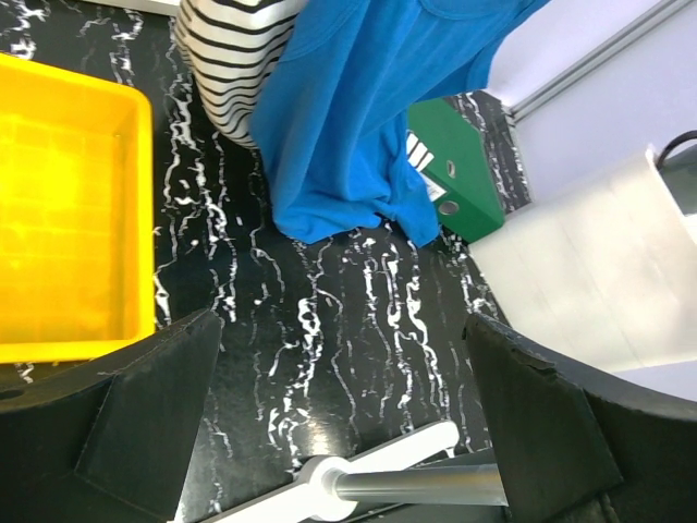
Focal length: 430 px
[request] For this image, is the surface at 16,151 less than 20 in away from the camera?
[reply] Yes
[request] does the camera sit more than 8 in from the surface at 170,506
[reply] No
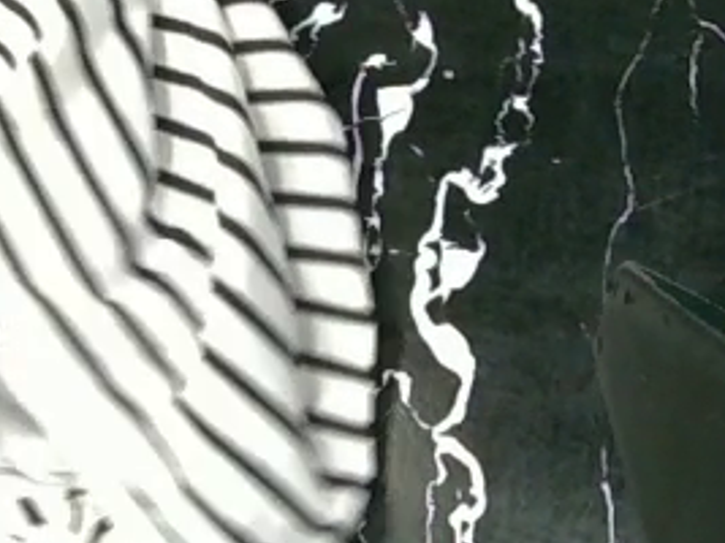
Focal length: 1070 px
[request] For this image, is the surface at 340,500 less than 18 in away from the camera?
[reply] Yes
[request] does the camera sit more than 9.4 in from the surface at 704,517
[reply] No
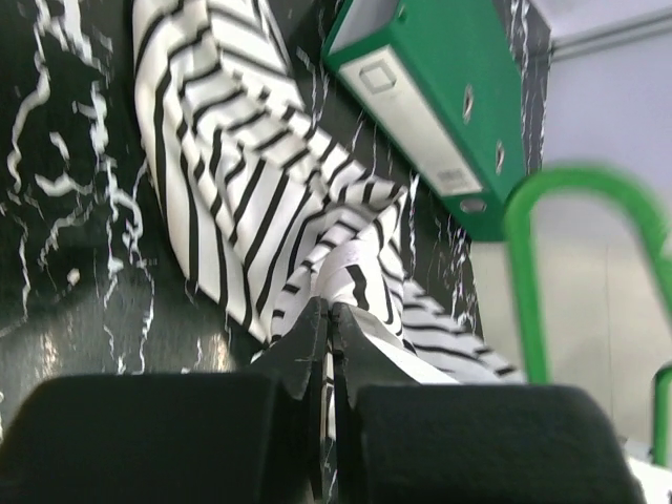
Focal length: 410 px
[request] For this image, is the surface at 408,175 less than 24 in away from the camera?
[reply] Yes
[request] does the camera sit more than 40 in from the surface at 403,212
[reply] No
